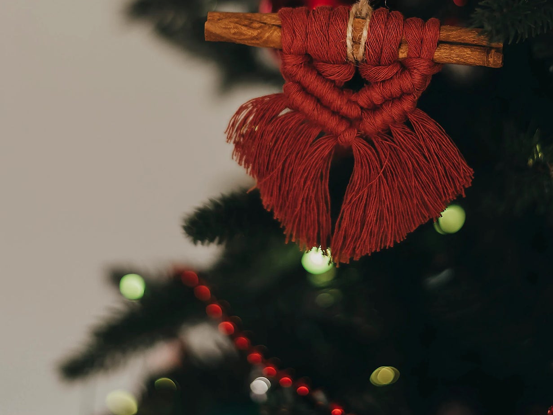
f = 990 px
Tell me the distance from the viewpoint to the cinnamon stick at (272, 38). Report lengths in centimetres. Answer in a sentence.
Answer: It's 29.1 centimetres away.
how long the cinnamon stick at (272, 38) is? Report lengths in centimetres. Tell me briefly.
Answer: around 8.7 centimetres
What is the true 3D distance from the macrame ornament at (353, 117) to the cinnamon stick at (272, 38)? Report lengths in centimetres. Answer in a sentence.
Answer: The distance is about 3.3 centimetres.
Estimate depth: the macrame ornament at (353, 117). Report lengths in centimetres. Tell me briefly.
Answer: Somewhere near 29.1 centimetres.
